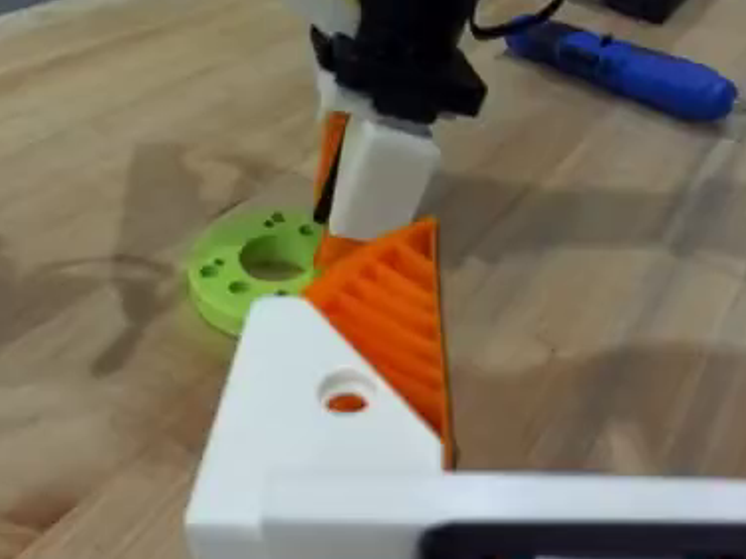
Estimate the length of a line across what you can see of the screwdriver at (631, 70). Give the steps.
Real span ≈ 4.3 cm
Opposite edges: (623, 95), (640, 46)
Apparent span = √((640 - 623)² + (95 - 46)²) = 52 px
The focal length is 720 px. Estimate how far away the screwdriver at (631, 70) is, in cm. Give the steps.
Depth = focal length × real span / apparent span = 720 × 4.3 / 52 = 59.5 cm
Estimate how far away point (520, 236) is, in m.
0.459
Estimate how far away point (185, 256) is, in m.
0.403
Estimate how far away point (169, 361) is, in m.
0.345
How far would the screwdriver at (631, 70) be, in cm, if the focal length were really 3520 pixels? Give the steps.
Depth = focal length × real span / apparent span = 3520 × 4.3 / 52 = 291.1 cm
